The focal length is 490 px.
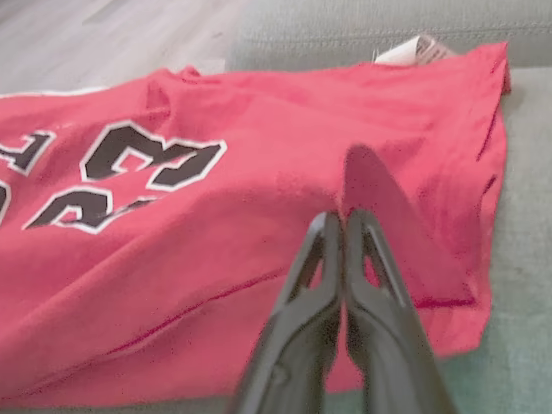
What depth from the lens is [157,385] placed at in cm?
16.4

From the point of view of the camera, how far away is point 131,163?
26.0 cm

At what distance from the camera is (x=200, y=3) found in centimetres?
160.3

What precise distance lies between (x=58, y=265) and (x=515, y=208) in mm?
177

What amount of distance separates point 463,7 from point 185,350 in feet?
1.29

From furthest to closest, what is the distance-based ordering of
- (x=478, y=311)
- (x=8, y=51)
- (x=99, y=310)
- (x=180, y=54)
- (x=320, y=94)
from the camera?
(x=8, y=51)
(x=180, y=54)
(x=320, y=94)
(x=99, y=310)
(x=478, y=311)

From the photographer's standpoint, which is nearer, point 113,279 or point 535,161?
point 113,279

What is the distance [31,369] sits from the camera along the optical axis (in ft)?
0.56

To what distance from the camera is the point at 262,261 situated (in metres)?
0.17

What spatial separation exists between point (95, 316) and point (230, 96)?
0.14m

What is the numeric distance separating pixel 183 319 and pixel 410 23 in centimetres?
36.9

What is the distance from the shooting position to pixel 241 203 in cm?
17.3

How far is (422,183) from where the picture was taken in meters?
0.17

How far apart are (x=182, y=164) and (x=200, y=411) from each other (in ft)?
0.40

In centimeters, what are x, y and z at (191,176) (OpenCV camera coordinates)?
(-3.8, -1.4, 23.0)

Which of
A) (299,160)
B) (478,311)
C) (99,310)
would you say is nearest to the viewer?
(478,311)

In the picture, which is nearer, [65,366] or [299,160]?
[65,366]

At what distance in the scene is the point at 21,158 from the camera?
0.877 feet

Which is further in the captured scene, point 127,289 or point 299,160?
point 299,160

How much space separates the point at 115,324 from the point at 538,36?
0.40 m

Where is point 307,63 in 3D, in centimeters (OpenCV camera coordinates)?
(3.1, -14.0, 47.7)

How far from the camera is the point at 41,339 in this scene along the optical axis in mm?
168

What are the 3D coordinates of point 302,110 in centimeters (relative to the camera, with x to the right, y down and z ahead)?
(1.3, -4.7, 24.1)
